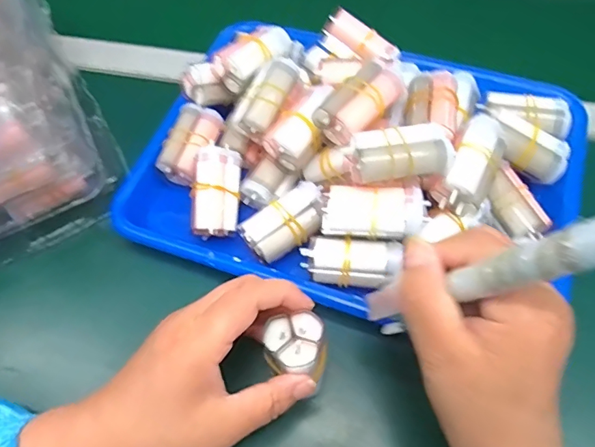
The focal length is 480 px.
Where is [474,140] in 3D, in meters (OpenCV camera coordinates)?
(0.123, -0.057, 0.328)

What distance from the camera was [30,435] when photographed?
10.09 inches

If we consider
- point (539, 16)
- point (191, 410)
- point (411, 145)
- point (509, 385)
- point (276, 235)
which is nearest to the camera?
point (509, 385)

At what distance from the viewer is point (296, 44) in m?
0.43

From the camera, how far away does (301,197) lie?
1.158 ft

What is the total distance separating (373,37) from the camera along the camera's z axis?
40.3 cm

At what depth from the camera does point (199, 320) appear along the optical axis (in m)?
0.25

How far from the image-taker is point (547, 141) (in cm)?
35.7

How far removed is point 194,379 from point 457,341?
13.1 cm

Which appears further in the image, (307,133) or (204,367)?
(307,133)

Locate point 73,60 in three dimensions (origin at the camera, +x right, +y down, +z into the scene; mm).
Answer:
(-241, -175, 511)

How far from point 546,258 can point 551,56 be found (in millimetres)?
1510

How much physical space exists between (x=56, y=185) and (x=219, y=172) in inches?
5.25

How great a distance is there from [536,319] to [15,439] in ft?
0.88

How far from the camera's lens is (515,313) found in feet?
0.68

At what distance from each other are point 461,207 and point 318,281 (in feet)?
0.36

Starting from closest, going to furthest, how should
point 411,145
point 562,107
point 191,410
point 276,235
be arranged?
point 191,410, point 411,145, point 276,235, point 562,107

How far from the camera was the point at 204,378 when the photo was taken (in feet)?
0.80

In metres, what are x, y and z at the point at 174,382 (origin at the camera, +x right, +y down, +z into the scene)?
(-0.062, 0.080, 0.239)

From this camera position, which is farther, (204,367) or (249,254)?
(249,254)

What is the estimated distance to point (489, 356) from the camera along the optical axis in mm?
212

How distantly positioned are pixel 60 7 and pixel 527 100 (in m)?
1.73
